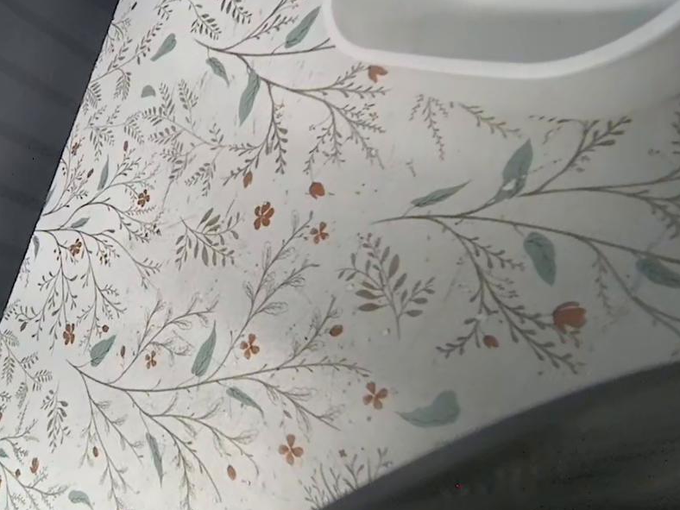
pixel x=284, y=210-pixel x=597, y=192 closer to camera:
pixel x=597, y=192
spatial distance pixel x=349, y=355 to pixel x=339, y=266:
5 cm
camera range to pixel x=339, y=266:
34 cm
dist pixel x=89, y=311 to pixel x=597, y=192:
35 cm
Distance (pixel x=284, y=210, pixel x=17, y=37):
38 cm
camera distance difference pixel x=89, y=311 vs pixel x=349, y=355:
12 cm
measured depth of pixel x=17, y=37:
53 cm
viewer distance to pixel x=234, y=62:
43 cm
